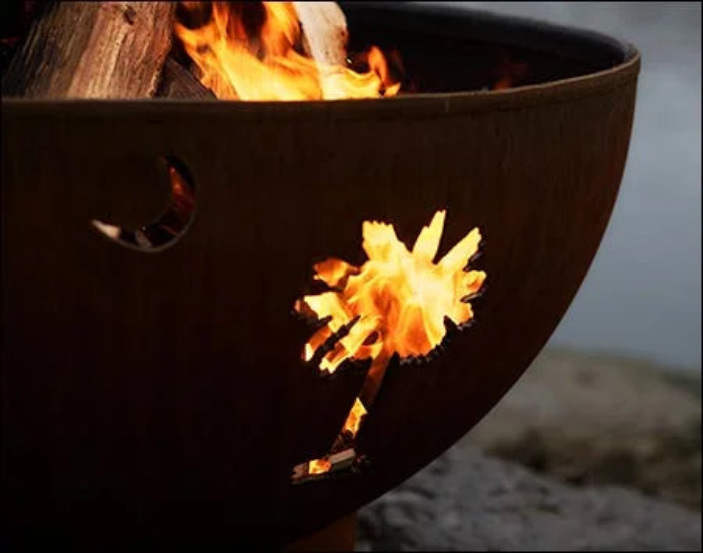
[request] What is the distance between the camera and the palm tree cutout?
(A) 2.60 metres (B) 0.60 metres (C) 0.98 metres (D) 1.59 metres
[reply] D
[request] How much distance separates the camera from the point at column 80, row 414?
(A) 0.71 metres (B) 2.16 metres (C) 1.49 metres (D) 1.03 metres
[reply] C
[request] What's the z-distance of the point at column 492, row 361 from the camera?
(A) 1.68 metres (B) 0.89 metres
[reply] A
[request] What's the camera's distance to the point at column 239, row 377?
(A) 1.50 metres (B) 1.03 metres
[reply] A
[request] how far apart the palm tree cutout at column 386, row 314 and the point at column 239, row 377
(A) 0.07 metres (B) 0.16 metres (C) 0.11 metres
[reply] B
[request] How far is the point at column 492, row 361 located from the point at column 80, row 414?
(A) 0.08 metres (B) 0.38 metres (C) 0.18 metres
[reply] B
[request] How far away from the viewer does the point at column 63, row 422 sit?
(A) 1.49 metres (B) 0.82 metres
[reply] A
